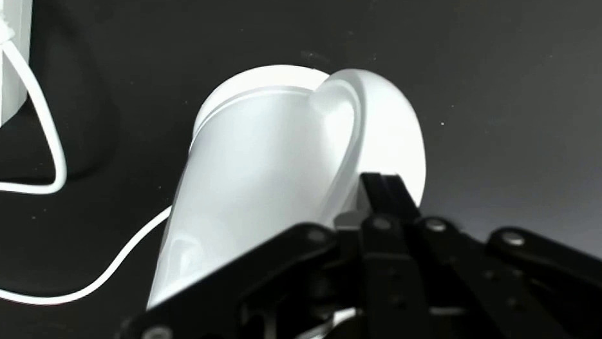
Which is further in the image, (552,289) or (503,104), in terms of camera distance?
(503,104)

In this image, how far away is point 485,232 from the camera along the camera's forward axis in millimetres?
424

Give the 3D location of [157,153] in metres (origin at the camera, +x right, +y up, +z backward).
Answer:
(-0.113, 0.013, -0.370)

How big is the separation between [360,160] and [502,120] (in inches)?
8.54

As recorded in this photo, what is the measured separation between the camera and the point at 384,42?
0.314 metres

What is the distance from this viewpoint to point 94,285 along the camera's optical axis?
46.4 cm

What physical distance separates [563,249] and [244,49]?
0.245m

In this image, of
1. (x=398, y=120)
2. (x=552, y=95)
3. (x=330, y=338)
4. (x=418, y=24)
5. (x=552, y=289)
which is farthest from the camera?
(x=552, y=95)

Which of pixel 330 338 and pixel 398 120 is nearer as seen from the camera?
pixel 330 338

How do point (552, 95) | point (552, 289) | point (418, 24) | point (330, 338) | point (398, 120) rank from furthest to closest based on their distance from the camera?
point (552, 95)
point (418, 24)
point (398, 120)
point (552, 289)
point (330, 338)

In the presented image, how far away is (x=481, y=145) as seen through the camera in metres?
0.366

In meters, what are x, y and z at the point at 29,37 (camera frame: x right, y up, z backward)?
(-0.179, 0.087, -0.308)

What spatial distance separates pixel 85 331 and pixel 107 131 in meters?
0.274

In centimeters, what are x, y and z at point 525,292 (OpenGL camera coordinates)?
(4.4, -2.4, -9.5)

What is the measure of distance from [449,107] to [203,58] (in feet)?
0.591

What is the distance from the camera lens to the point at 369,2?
11.74 inches

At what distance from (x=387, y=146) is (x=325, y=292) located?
7.8 centimetres

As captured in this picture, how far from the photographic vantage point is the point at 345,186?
0.178 metres

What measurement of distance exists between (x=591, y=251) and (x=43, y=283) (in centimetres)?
52.1

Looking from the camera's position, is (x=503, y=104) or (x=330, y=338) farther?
(x=503, y=104)

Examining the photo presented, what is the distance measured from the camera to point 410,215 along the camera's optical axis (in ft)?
0.452

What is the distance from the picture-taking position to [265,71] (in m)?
0.322

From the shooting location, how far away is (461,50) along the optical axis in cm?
31.8
